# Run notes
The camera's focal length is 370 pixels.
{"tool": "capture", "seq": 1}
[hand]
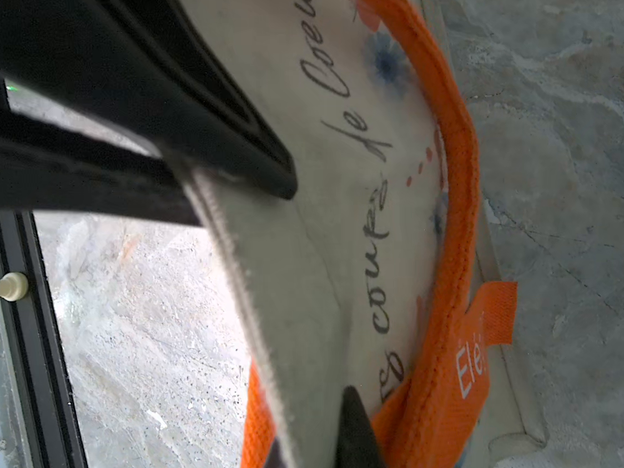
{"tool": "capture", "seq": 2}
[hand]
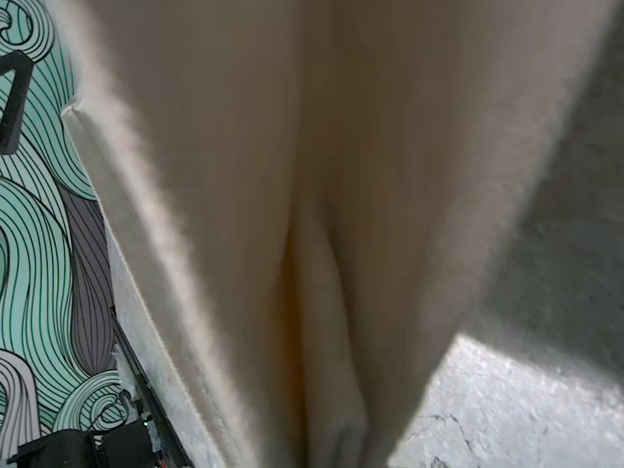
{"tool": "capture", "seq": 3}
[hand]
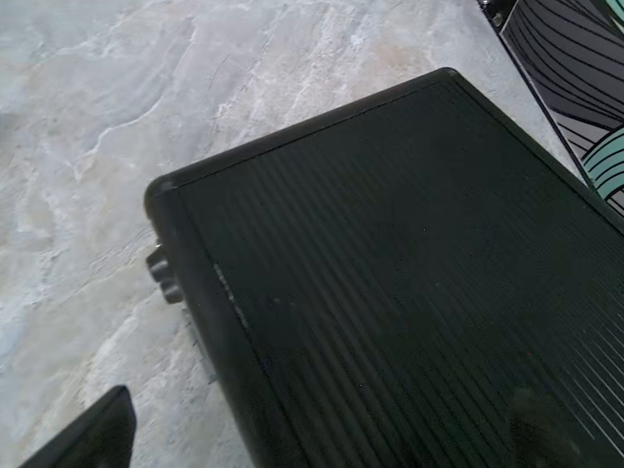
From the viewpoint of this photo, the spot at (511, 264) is 18cm away.
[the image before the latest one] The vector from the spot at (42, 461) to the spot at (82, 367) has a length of 33cm.
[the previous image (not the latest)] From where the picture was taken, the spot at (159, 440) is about 47cm away.
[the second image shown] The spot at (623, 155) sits 8cm from the camera.
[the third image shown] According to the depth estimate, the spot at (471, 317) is 16cm from the camera.
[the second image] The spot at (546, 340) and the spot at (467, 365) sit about 3cm from each other.
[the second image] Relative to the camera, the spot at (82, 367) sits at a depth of 74cm.
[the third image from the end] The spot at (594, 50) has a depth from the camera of 25cm.
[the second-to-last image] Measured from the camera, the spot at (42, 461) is 44cm away.
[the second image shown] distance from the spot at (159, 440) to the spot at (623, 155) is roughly 53cm
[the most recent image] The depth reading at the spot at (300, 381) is 14cm.
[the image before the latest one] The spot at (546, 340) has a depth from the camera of 10cm.
